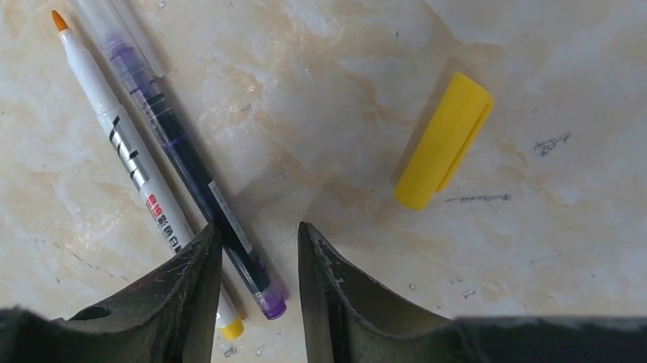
<question>When adding a border on one side to centre the yellow cap seen at [467, 102], which side gets the border, left or right?</question>
<answer>Right.</answer>
<question>Name the side of the yellow cap seen at [467, 102] where the white pen seen at [111, 114] isn't, right or left.</question>
<answer>Right.</answer>
